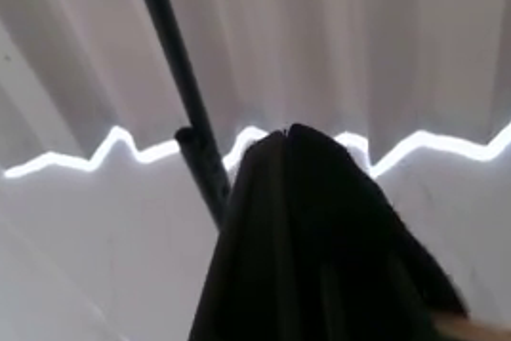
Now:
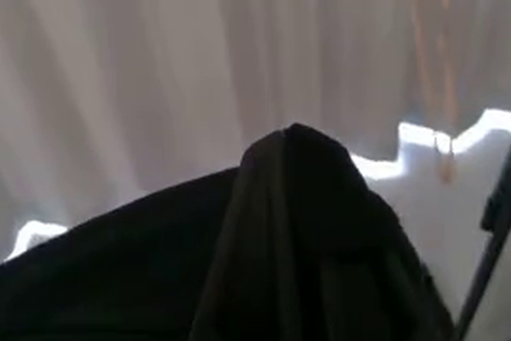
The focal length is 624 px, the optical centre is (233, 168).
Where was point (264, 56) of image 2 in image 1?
out of view
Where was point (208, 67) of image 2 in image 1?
[476, 2]
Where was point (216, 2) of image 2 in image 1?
out of view
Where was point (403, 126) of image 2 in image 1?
out of view
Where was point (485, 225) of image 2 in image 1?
out of view
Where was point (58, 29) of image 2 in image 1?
out of view
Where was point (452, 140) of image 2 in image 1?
out of view
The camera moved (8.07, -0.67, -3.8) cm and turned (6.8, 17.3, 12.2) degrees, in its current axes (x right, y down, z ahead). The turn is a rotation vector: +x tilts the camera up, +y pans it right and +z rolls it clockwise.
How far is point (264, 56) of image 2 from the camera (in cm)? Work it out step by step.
Same point in image 1: out of view, so can't triangulate
Depth by eye ~ 135.5 cm
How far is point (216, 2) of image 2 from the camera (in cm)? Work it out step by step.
Same point in image 1: out of view, so can't triangulate
Depth by eye ~ 120.8 cm
